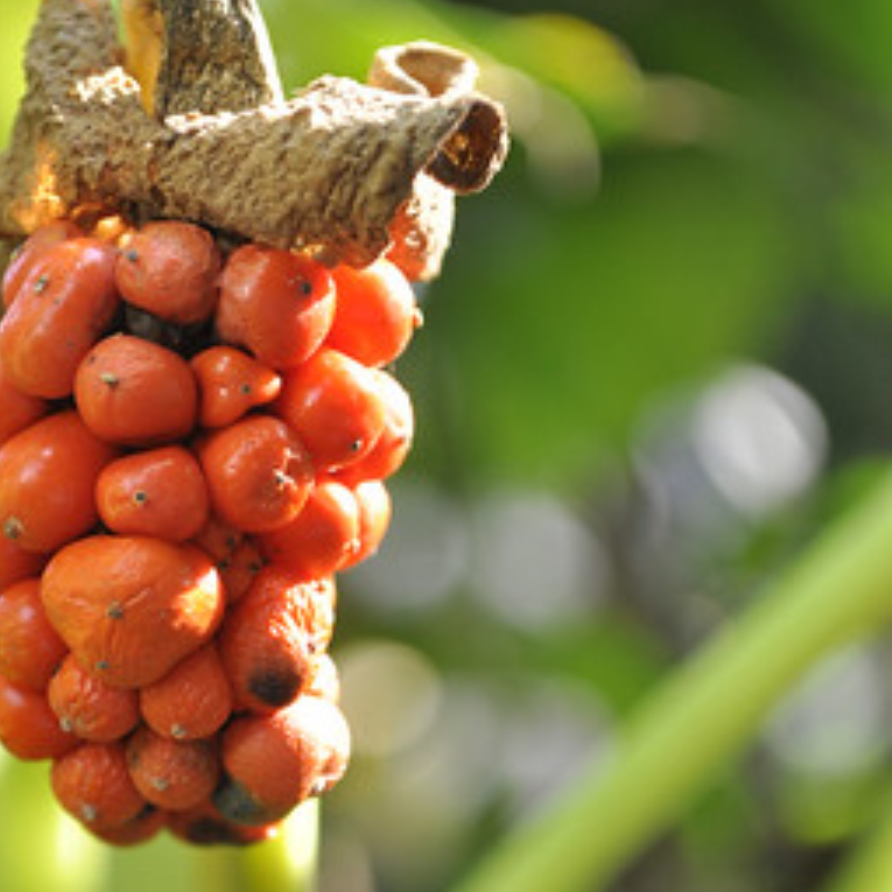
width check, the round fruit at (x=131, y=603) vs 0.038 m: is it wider Nope
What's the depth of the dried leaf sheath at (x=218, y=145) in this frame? It's 0.287 m away.
